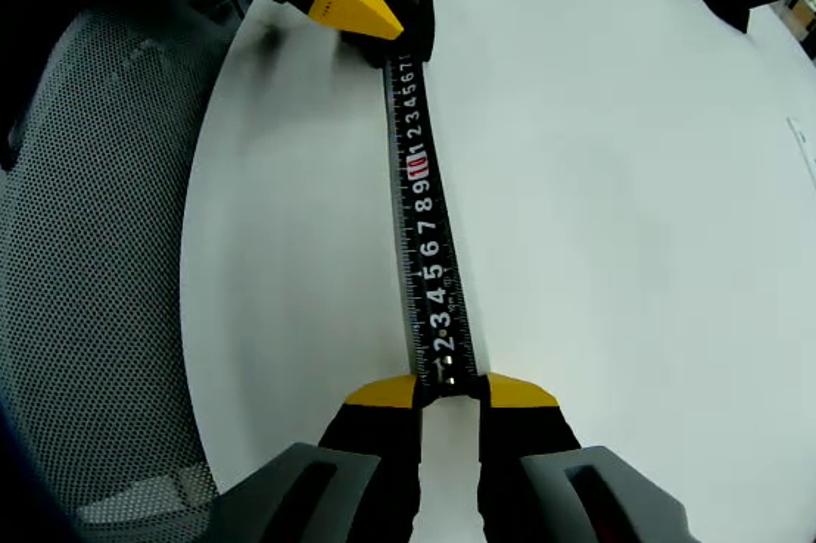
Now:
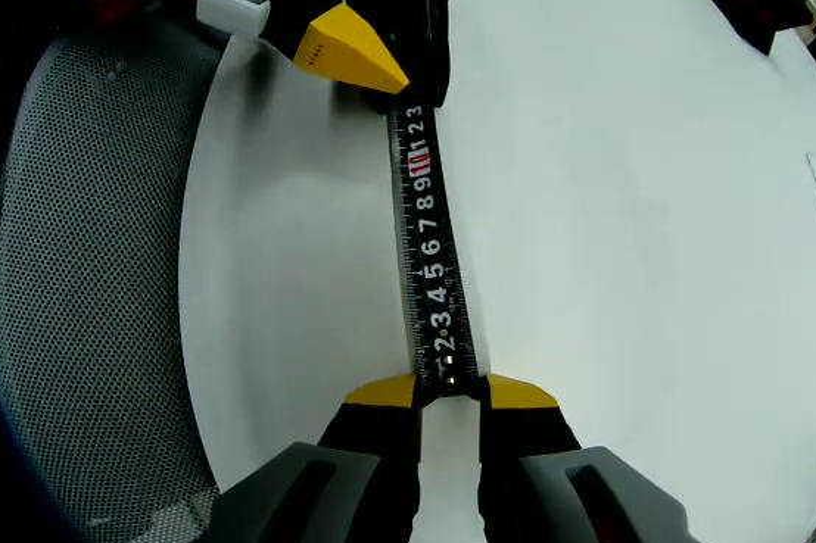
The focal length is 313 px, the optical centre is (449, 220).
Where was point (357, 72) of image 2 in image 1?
[360, 22]
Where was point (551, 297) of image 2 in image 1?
[537, 208]
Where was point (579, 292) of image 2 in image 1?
[564, 204]
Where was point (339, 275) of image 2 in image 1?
[336, 191]
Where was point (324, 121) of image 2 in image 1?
[329, 71]
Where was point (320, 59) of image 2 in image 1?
[331, 10]
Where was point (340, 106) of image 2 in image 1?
[341, 65]
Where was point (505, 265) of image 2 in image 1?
[491, 178]
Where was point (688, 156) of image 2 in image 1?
[663, 100]
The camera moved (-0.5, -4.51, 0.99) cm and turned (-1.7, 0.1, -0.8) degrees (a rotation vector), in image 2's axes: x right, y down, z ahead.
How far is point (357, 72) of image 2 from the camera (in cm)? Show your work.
Match in image 1: (360, 22)
Lens distortion: too large to triangulate
Depth by eye ≈ 11.3 cm
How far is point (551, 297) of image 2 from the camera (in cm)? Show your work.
Match in image 1: (537, 208)
Lens distortion: small
With the camera's turn undone = (537, 208) rotated by (1.7, -0.1, 0.8) degrees = (537, 200)
Parallax in y = 200 - 297 = -97 px
Pixels from centre = 200 - 220 = -20 px
Depth = (focal length × move down - pixels from centre × move ahead) / parallax = (313 × (-4.51) - (-20) × 0.99) / (-97) = (-1411.63 - (-19.8)) / (-97) = -1391.83 / (-97) = 14.3 cm
